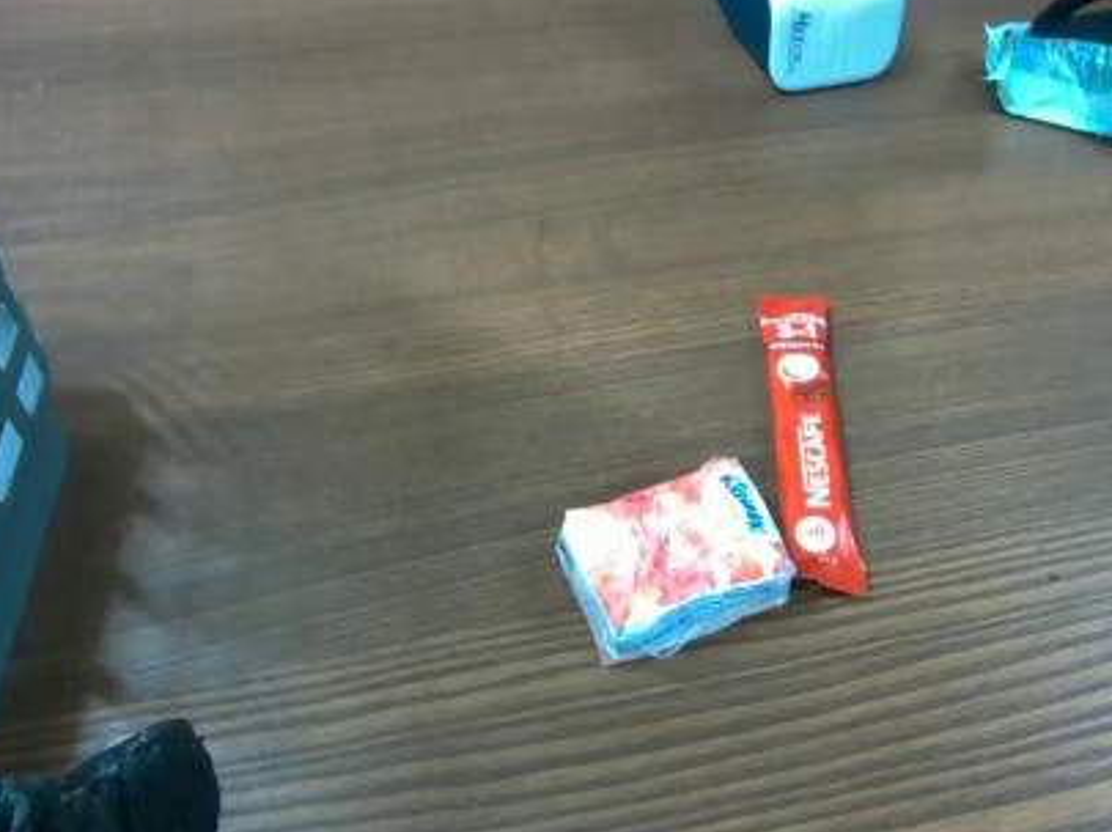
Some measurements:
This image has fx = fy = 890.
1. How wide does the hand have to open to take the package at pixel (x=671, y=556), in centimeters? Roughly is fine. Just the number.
7
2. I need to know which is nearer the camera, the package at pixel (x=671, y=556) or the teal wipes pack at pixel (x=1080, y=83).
package
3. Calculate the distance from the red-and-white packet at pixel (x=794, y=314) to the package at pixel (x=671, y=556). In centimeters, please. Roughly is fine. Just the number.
15
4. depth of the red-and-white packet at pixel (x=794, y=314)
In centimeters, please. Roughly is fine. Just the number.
41
